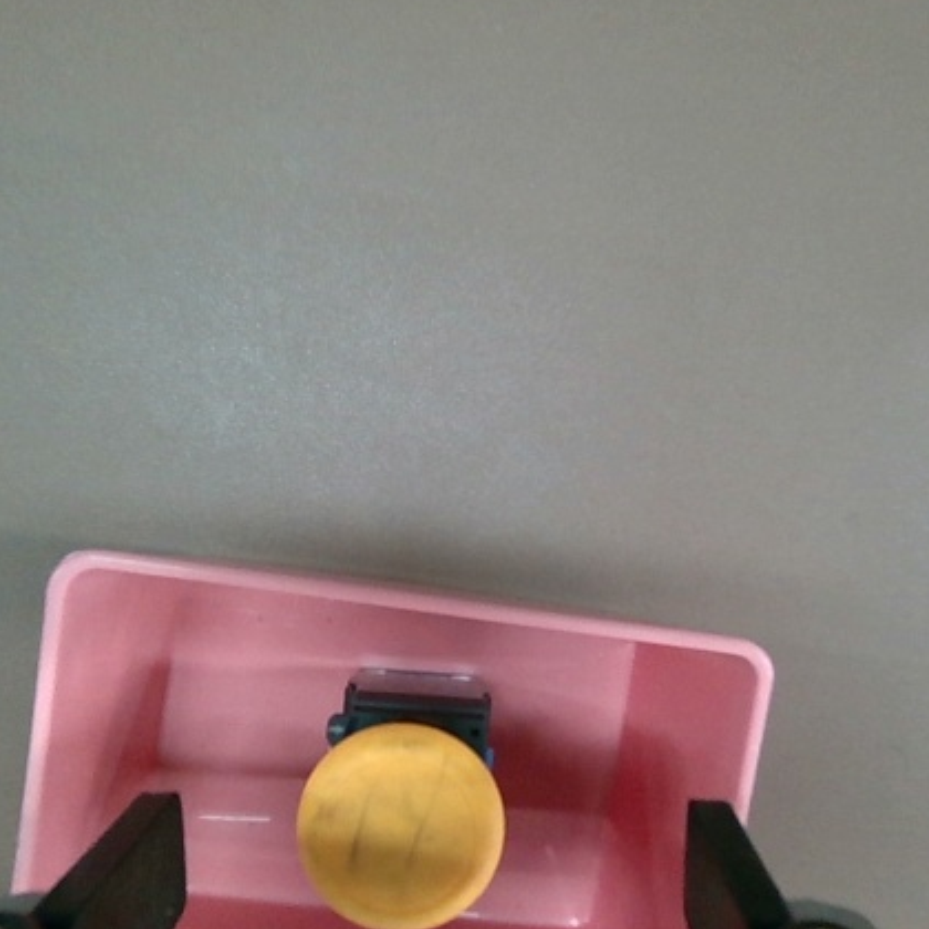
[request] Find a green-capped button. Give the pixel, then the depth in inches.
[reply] I don't see any green-capped button in this image.
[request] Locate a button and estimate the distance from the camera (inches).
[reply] x=403, y=823, 6.0 inches
